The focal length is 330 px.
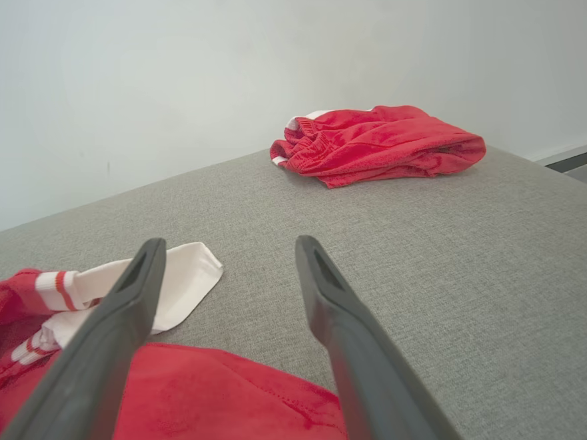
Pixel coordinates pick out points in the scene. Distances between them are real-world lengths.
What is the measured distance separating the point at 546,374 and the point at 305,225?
17.6cm

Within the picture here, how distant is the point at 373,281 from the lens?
225mm

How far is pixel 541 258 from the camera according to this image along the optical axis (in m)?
0.227

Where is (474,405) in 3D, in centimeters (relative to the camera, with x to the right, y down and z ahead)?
(8.3, 8.5, 15.6)

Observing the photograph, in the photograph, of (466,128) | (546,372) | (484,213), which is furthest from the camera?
(466,128)

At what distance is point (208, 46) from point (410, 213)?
1.474 ft

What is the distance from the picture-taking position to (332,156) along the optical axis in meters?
0.317

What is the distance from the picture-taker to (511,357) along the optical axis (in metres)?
0.172

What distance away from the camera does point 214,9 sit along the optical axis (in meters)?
0.521

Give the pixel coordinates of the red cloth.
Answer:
(214,387)

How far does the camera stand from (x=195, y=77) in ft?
1.814

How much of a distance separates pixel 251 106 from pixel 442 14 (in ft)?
1.241

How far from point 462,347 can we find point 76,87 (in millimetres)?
619

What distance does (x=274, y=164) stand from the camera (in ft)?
1.345

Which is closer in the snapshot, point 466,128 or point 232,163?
point 232,163

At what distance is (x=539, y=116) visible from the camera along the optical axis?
0.802 meters

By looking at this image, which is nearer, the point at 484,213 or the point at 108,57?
the point at 484,213

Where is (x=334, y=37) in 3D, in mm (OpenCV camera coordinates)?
(69, -318, 598)
